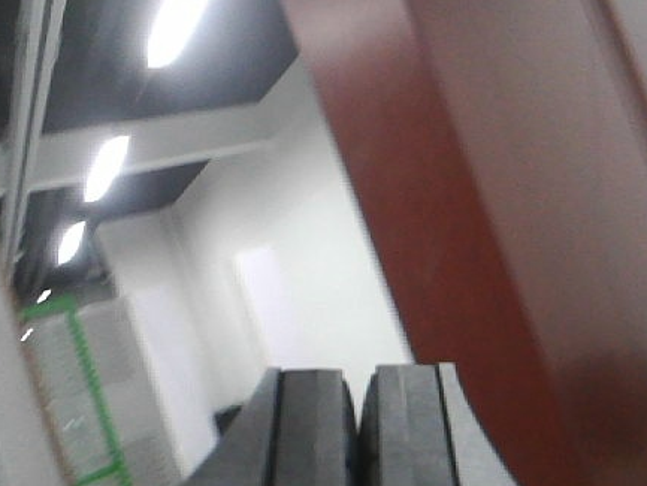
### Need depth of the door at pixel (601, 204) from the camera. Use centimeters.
29.2

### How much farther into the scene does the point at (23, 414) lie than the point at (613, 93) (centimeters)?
15.6

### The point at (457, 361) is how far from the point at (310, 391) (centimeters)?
25.0

